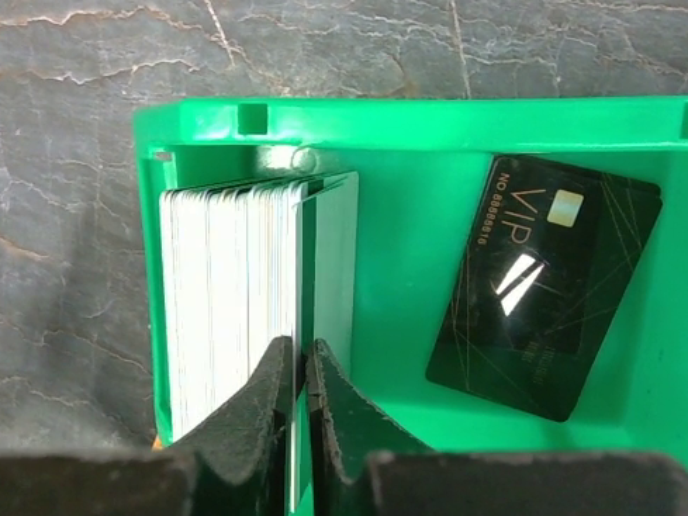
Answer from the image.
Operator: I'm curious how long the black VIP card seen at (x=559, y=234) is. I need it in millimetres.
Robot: Estimated 85 millimetres.
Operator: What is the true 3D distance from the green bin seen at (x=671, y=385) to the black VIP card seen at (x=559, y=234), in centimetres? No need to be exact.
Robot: ~6 centimetres
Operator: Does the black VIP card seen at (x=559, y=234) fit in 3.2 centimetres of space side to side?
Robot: No.
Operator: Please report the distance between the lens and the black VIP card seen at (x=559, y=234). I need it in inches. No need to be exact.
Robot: 7 inches from the camera.
